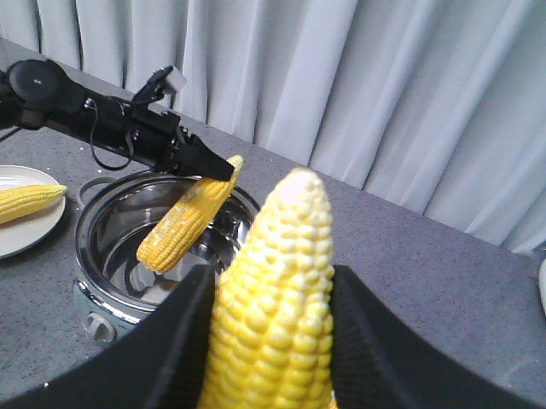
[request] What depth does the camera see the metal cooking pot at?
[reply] 0.457 metres
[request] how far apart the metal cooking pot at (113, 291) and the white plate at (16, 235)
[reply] 0.277 metres
